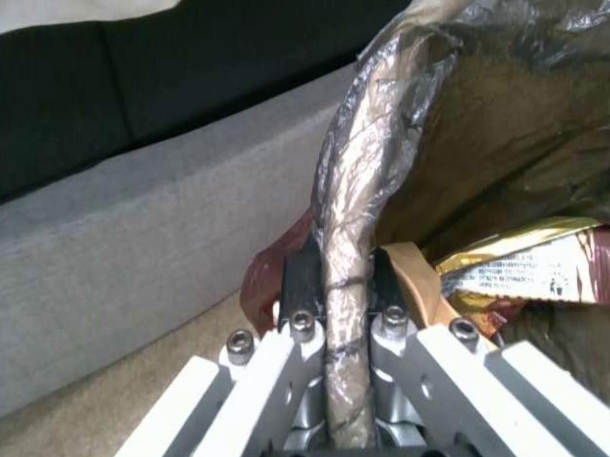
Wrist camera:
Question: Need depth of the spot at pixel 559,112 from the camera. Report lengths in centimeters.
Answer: 15.5 cm

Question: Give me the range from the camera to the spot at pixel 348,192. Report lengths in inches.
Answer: 4.2 in

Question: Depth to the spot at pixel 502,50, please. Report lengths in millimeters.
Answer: 124 mm

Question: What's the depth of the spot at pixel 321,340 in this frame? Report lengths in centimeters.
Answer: 9.8 cm

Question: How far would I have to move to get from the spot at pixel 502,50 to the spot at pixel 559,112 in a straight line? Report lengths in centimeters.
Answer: 5.7 cm

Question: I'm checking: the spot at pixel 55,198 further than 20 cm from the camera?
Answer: yes

